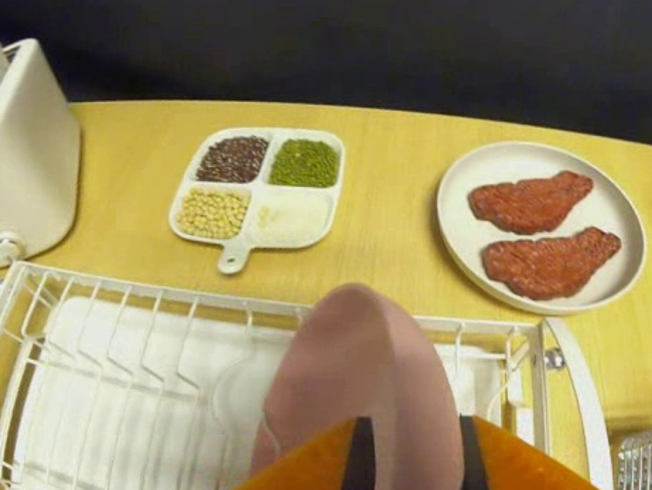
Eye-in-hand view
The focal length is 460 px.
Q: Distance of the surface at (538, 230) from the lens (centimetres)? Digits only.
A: 37.5
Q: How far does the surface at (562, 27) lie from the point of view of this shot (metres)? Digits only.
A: 0.433
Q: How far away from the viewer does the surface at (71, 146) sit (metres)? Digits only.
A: 0.457
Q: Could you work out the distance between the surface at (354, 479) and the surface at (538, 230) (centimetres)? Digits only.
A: 33.6
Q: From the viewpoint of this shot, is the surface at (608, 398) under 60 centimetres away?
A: yes
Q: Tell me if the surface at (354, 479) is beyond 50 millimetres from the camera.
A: yes
